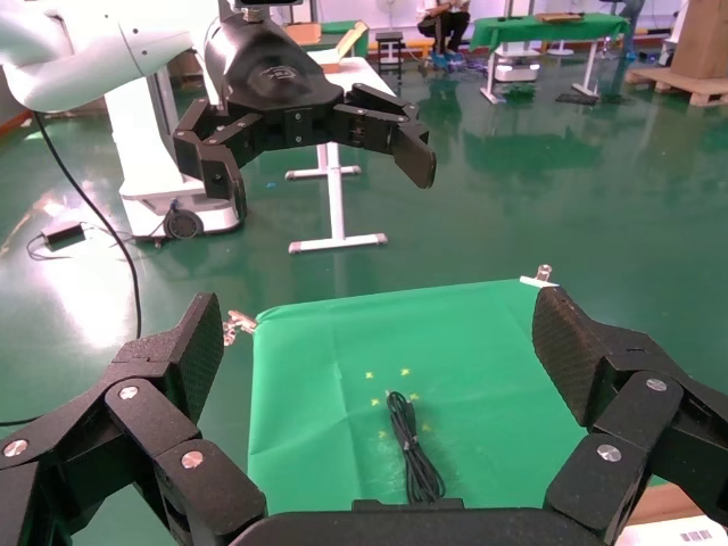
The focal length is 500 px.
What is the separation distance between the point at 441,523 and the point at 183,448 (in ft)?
0.148

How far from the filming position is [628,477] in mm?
77

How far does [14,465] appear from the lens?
8.1 centimetres

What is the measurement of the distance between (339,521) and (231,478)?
0.069 feet

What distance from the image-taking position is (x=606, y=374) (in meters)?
0.113

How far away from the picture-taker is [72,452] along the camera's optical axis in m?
0.089

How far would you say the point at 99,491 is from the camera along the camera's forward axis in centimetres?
9.4

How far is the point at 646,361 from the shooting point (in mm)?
112

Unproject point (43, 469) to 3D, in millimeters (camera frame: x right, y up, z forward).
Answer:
(-56, -34, 83)

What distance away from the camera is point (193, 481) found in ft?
0.253

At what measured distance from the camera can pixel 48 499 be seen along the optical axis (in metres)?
0.082

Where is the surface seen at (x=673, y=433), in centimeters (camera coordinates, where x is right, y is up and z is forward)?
(6.0, -3.1, 9.7)

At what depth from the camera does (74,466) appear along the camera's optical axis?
0.088 metres

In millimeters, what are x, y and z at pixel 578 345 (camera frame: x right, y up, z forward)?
(53, -18, 125)
